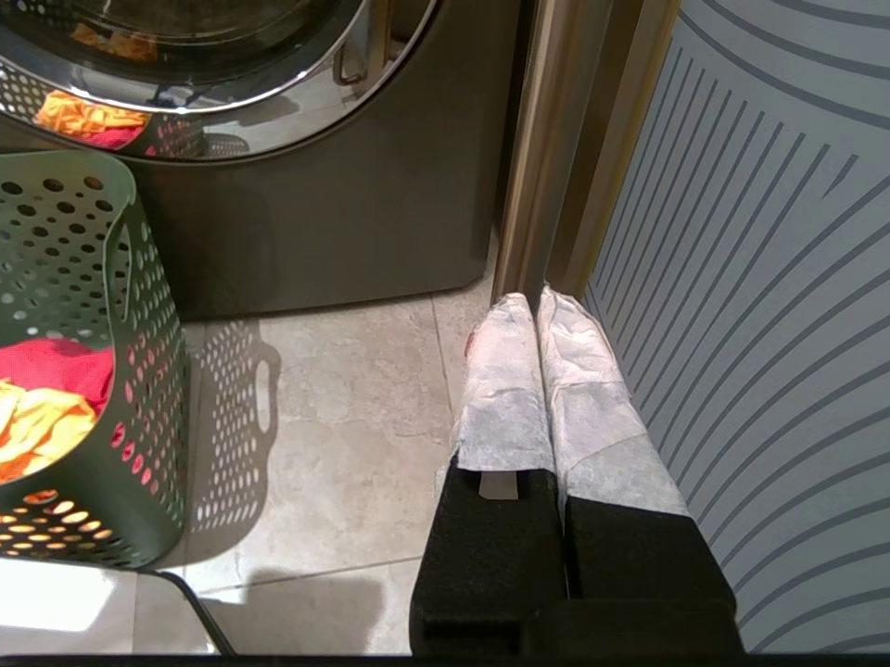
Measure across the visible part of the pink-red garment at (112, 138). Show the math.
Actual size ≈ 5.2 cm
Edges: (88, 142), (138, 134)
Size in pixels = √((138 - 88)² + (142 - 134)²) = 51 px
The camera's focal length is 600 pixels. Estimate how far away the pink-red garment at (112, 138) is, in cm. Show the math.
Depth = focal length × actual size / size in pixels = 600 × 5.2 / 51 = 61.2 cm
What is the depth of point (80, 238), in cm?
70.1
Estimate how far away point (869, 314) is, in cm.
17.8
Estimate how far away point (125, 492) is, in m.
0.562
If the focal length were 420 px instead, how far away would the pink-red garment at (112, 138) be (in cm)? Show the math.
Depth = focal length × actual size / size in pixels = 420 × 5.2 / 51 = 42.8 cm
